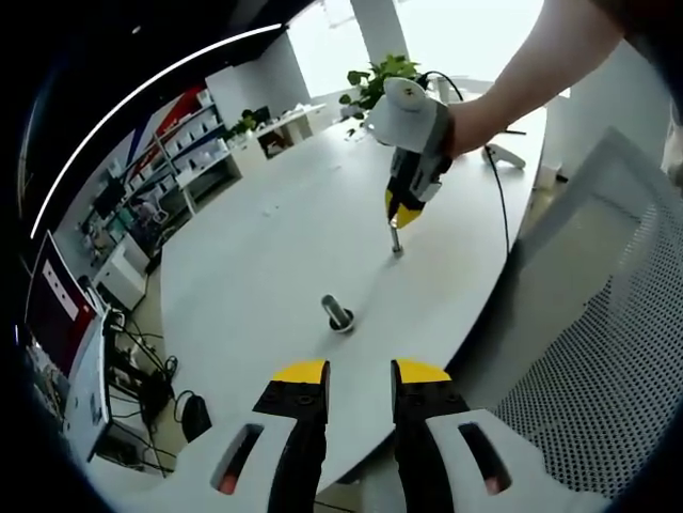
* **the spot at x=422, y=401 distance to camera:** 6.9cm.
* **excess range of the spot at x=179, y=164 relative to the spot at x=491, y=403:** 362.3cm.
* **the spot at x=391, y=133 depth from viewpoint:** 19.8cm.
